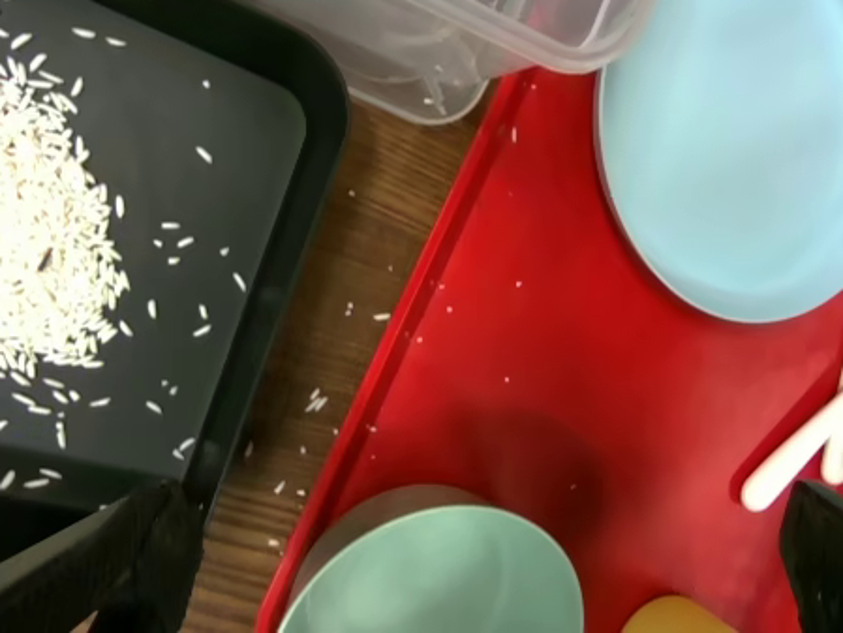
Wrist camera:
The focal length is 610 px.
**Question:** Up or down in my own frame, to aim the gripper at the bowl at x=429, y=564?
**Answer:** For pointing at the bowl at x=429, y=564, the required vertical shift in the end effector's frame is down.

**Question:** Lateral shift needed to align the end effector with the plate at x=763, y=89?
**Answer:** The sideways correction needed to align the end effector with the plate at x=763, y=89 is 0.129 metres right.

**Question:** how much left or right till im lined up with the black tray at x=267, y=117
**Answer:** With respect to the gripper tips, the lateral displacement of the black tray is 0.079 metres left.

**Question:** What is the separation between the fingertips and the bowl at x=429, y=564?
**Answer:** The gap between the jaw tips and the bowl at x=429, y=564 is about 0.183 metres.

